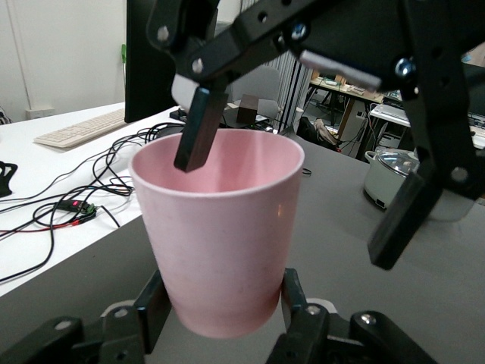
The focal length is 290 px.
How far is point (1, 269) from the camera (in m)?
0.535
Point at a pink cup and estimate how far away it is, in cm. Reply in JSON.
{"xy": [217, 220], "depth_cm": 9.3}
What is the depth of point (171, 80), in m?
0.937
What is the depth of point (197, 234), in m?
0.096
